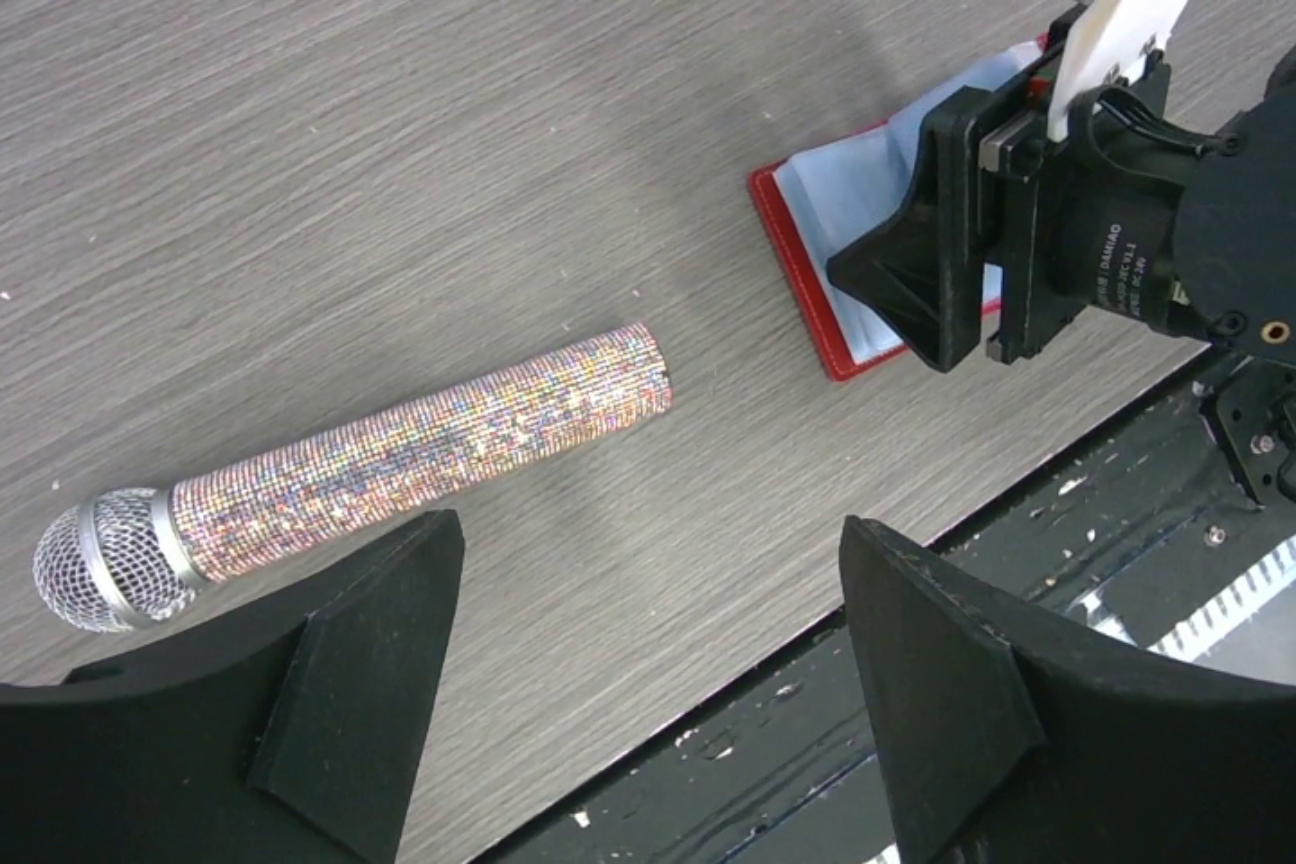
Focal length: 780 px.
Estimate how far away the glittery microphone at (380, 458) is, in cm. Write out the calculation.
True span ≈ 22.9 cm
Opposite edges: (39, 595), (659, 347)
Apparent span = √((659 - 39)² + (595 - 347)²) = 668 px
Distance = focal length · true span / apparent span = 780 · 22.9 / 668 = 26.7 cm
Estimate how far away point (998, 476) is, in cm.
38.5
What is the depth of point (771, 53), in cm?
35.7
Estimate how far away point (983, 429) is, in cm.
38.3
